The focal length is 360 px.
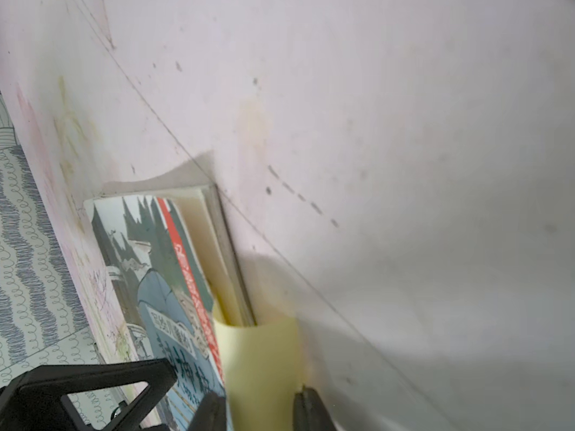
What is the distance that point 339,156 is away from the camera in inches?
2.62

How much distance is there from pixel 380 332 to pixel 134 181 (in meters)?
0.13

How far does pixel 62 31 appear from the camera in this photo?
176 mm

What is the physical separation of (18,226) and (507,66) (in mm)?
779

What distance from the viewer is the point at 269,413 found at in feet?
0.30

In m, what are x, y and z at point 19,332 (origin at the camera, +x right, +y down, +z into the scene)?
(-0.494, 0.202, 0.631)

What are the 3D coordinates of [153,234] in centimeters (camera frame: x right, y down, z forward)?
(-5.3, 0.7, 13.7)

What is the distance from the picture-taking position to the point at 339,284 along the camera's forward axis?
7.9 cm

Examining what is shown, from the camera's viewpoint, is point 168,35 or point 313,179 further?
point 168,35

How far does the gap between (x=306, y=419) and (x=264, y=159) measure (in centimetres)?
5.5

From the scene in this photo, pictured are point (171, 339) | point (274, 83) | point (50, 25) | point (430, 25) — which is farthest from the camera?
point (50, 25)

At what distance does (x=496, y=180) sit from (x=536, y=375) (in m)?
0.03

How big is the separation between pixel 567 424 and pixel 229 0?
0.285ft

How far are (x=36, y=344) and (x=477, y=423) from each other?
798 millimetres

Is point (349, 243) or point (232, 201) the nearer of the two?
point (349, 243)

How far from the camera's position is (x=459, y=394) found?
0.07m

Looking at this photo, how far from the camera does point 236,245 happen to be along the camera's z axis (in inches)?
4.23

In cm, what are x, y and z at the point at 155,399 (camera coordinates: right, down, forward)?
(-6.4, 8.2, 17.2)

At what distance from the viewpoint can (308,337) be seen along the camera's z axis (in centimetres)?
9.5

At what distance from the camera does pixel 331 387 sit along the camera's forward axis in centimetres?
9.5

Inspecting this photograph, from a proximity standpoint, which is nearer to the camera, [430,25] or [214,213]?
[430,25]

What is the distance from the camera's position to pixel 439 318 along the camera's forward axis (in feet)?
0.21

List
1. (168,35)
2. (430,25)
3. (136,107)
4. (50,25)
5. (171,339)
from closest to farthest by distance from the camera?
1. (430,25)
2. (168,35)
3. (136,107)
4. (171,339)
5. (50,25)
